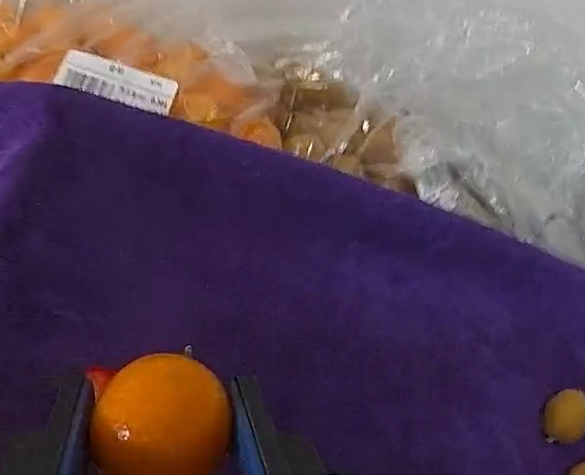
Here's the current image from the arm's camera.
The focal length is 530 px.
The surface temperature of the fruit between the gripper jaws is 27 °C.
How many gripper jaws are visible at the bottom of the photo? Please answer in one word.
Two

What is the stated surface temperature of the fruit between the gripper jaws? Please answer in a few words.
27 °C

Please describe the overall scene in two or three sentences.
A round, glossy fruit is positioned between the dark jaws of a gripper, above a cloth-covered surface. Beyond the cloth lie clear plastic bags, some containing round produce, and a printed barcode label is visible on one of them. A smaller round item rests near the right edge of the view.

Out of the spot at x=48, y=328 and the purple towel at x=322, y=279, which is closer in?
spot at x=48, y=328

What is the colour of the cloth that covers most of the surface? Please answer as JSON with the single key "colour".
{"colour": "purple"}

